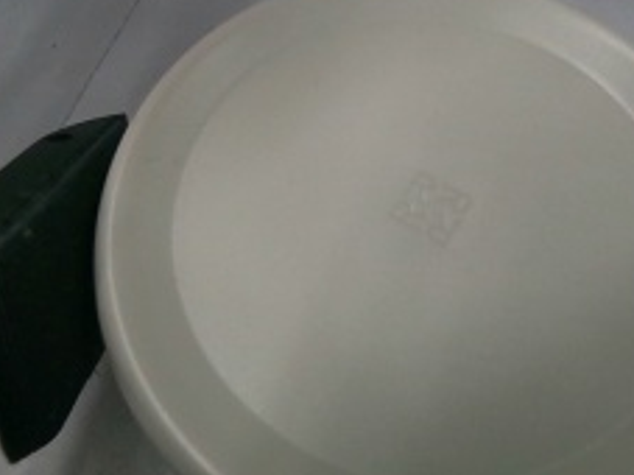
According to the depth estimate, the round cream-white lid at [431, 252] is 7.2 cm from the camera.
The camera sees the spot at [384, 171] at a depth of 7.6 cm.
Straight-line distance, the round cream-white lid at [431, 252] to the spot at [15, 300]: 4.7 cm.
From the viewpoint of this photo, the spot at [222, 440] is 6.5 cm away.
